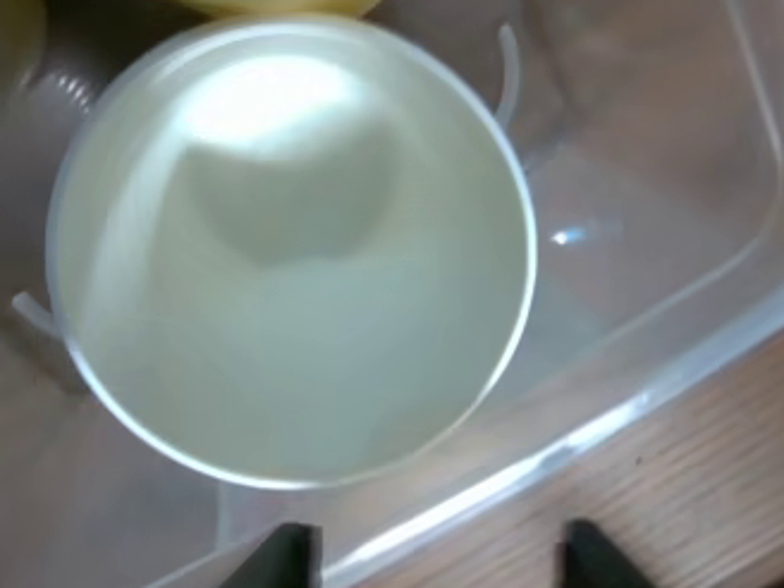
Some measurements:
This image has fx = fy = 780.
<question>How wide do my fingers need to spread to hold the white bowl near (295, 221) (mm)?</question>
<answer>72 mm.</answer>
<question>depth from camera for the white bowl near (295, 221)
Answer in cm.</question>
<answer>13.0 cm.</answer>
